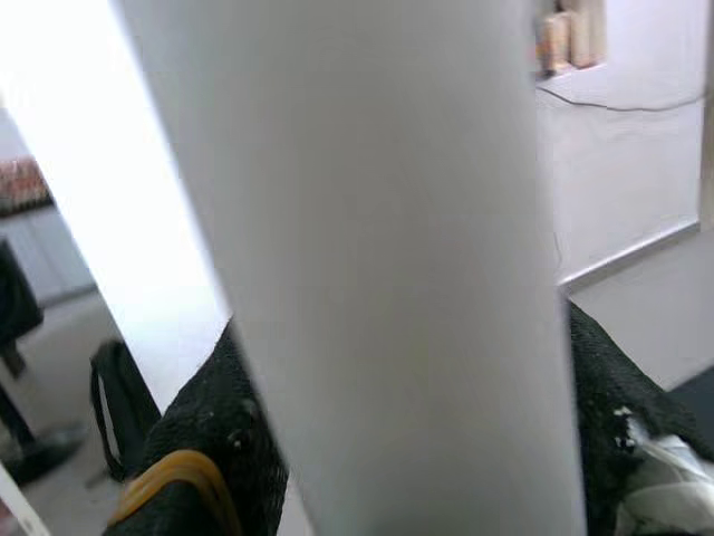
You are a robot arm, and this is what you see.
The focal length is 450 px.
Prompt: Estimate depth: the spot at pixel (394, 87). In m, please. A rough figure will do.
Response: 0.05 m

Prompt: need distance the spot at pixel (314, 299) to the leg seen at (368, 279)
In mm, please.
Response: 9 mm

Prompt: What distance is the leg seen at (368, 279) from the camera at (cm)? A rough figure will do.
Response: 6 cm

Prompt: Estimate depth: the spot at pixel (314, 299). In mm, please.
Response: 63 mm

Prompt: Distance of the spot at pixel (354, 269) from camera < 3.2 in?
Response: yep

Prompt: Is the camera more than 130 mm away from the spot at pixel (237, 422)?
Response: nope

